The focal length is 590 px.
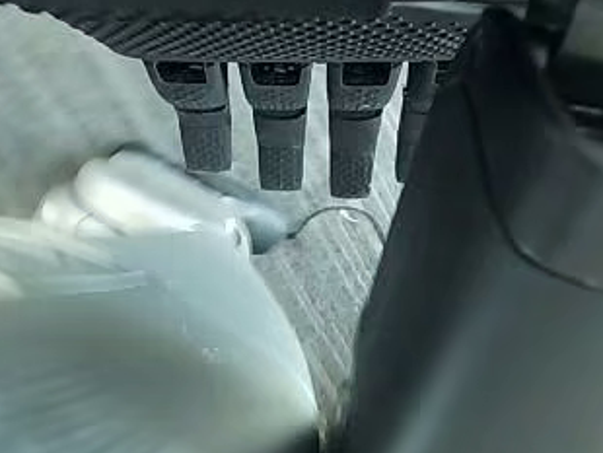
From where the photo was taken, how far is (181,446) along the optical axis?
10.8cm

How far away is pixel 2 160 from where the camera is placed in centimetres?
58.0

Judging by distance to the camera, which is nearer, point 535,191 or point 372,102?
point 535,191

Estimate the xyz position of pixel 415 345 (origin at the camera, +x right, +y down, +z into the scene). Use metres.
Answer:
(0.014, 0.014, 0.071)

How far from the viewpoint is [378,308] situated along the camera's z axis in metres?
0.078

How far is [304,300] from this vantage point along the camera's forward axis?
70.9 centimetres

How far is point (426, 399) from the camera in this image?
72 millimetres

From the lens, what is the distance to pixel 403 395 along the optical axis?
75mm

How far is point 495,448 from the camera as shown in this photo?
0.073 m

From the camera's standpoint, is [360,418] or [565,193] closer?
[565,193]

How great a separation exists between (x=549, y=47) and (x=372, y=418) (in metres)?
0.052

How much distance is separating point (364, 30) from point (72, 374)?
89 mm

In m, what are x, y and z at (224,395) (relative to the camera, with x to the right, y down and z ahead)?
(-0.015, 0.033, 0.120)

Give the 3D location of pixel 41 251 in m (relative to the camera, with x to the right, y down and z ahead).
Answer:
(-0.081, 0.007, 0.189)

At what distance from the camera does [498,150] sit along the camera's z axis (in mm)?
56

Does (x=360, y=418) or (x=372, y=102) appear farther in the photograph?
(x=372, y=102)

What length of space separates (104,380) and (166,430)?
2.0 centimetres

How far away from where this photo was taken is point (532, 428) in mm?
69

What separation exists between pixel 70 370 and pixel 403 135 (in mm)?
103

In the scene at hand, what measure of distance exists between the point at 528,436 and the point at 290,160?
5.07 inches

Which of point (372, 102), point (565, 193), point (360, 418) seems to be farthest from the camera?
point (372, 102)

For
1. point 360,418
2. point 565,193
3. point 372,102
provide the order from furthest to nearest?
point 372,102 → point 360,418 → point 565,193

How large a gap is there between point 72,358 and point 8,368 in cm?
1.2
